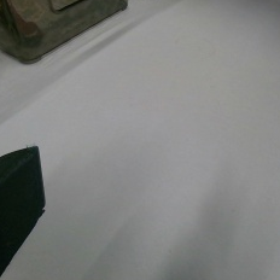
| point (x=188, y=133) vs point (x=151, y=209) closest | Point (x=151, y=209). |
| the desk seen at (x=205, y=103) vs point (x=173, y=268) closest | Point (x=173, y=268). |
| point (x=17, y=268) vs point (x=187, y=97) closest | Point (x=17, y=268). |
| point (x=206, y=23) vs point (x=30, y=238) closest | Point (x=30, y=238). |
